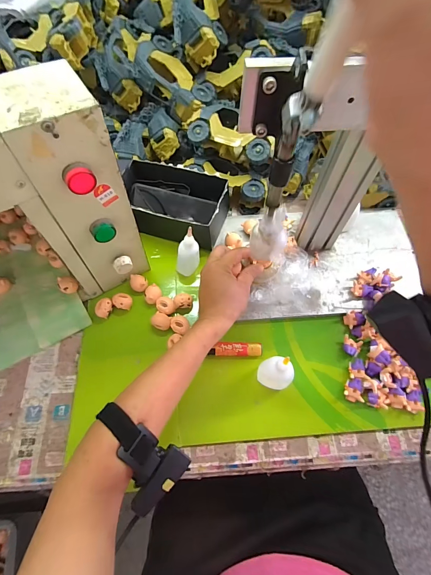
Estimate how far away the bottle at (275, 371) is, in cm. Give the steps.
Endpoints: (256, 373), (294, 373)
Real size ≈ 5.0 cm
Size in pixels = 294 − 256 = 38 px
Focal length ≈ 300 px
Distance = focal length × real size ÷ size in pixels = 300 × 5.0 ÷ 38 = 39.5 cm
